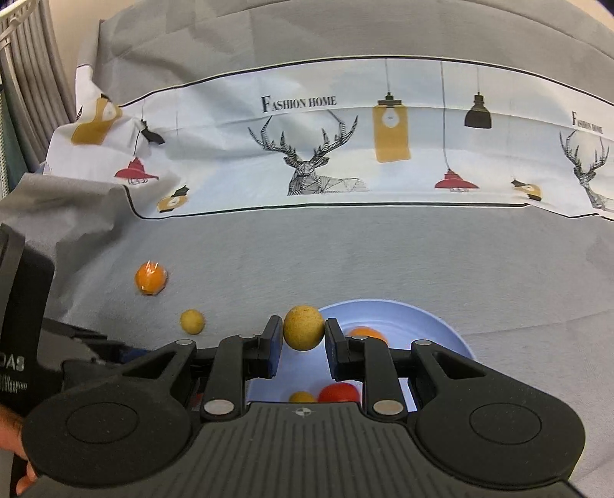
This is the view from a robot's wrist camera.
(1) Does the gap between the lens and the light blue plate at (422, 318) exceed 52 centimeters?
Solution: no
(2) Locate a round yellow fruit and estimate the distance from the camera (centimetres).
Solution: (303, 326), 13.8 centimeters
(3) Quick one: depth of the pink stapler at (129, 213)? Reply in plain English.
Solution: No pink stapler in view, so I can't say.
